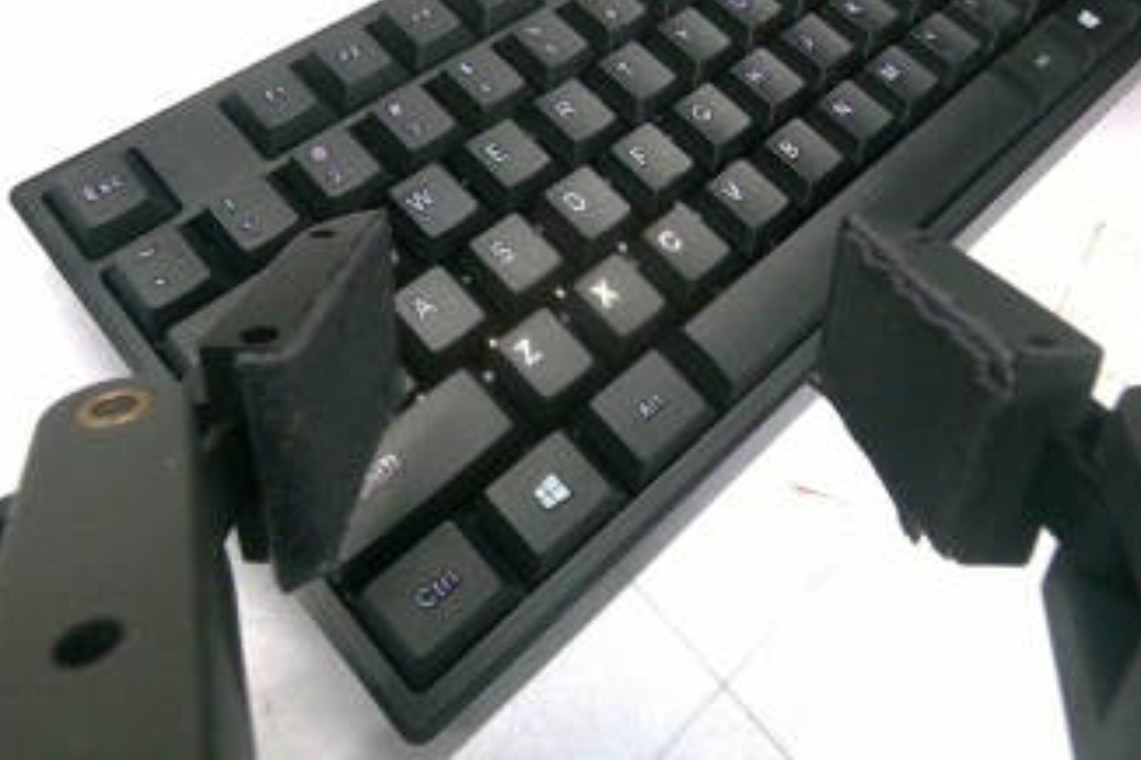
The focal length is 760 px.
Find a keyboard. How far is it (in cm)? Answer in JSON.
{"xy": [617, 110], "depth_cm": 16.8}
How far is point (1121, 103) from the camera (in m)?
0.210
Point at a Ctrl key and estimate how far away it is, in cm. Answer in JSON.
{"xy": [432, 604], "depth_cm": 11.8}
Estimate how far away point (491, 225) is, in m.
0.153
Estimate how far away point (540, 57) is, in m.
0.167
